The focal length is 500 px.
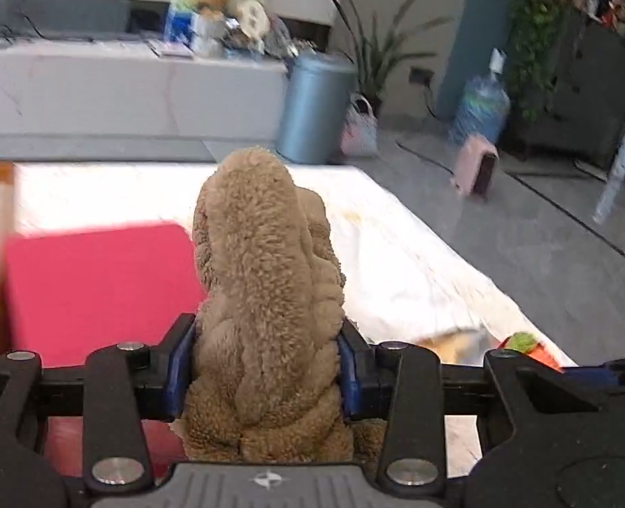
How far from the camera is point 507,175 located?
2.287 metres

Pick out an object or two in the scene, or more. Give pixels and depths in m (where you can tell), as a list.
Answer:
- red box [97,287]: 0.235 m
- brown plush toy [269,295]

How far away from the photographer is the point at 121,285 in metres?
0.242

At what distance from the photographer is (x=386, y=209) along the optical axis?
669mm

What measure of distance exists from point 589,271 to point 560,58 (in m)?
1.313

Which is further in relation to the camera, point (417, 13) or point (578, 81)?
point (578, 81)

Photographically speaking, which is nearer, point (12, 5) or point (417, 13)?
point (12, 5)

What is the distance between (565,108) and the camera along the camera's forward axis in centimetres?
250.6

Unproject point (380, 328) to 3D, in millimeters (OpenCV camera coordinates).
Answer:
(53, 58, 382)

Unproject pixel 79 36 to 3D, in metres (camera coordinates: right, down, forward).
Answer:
(-0.836, -0.778, 1.543)

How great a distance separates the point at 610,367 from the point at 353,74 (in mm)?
1565

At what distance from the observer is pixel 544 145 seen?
2.629 metres

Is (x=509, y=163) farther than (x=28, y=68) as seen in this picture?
Yes

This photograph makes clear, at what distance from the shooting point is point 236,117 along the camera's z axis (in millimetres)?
1764

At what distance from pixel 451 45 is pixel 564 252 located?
123.0 cm

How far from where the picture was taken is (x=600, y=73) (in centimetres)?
249.9

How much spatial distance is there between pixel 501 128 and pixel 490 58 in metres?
0.407

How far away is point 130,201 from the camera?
52.3 cm
